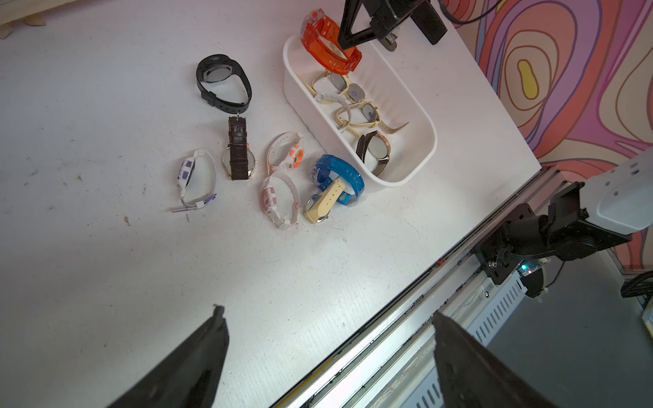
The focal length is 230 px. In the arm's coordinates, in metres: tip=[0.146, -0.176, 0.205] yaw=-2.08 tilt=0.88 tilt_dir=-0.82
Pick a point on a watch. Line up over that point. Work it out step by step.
Watch: at (216, 67)
Where the gripper would land: (270, 304)
Offset right in the image ≈ -0.094 m
Offset up in the image ≈ 0.263 m
Image right, in the arm's axes = (cos(yaw), sin(yaw)) = (cos(-2.08), sin(-2.08)) = (-0.487, -0.873)
Image up, in the arm's axes = (-sin(yaw), cos(yaw)) = (0.873, -0.487)
Move = offset right · image right + offset up · image up = -0.094 · (-0.487, -0.873) + 0.263 · (0.873, -0.487) = (0.275, -0.046) m
Target = tip + move = (0.146, -0.176) + (0.275, -0.046) = (0.421, -0.222) m
Length of the move = √(0.275² + (-0.046)²) = 0.279 m
Lined up to begin with (within 0.02 m)? 0.279 ≥ 0.02, so no
